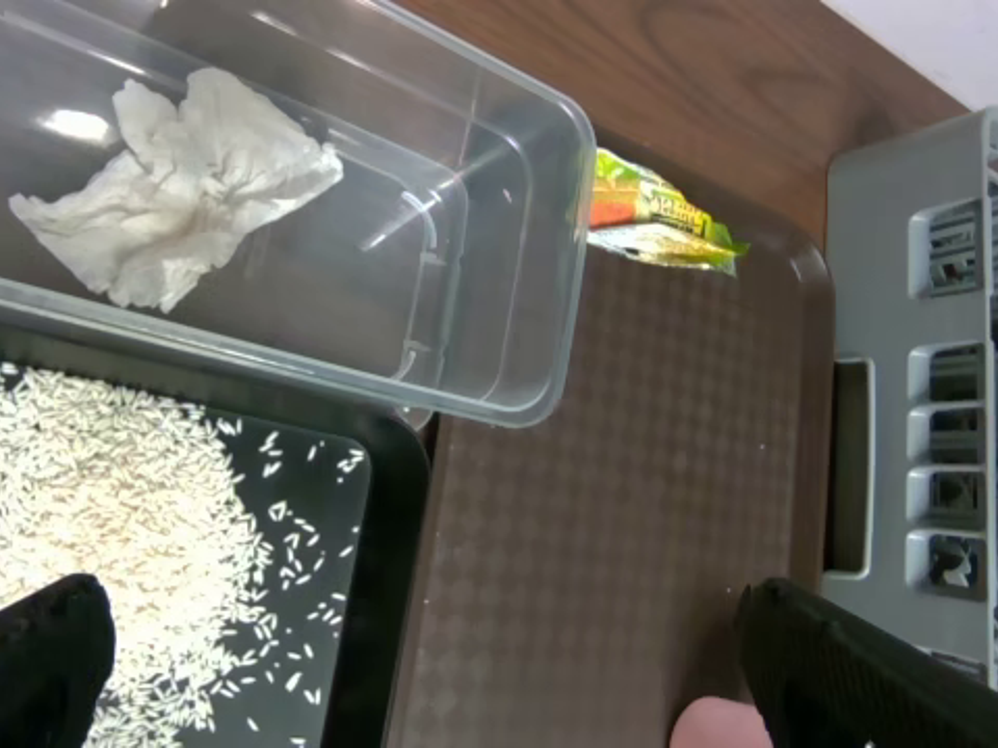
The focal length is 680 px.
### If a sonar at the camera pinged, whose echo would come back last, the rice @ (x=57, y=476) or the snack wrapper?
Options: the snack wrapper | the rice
the snack wrapper

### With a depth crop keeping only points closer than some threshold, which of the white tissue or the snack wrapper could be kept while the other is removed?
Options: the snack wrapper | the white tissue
the white tissue

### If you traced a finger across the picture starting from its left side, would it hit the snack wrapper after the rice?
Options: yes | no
yes

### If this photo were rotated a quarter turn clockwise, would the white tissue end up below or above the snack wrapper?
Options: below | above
above

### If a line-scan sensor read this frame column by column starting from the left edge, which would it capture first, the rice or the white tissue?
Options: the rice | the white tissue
the rice

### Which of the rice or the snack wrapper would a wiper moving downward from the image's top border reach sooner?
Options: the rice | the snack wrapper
the snack wrapper

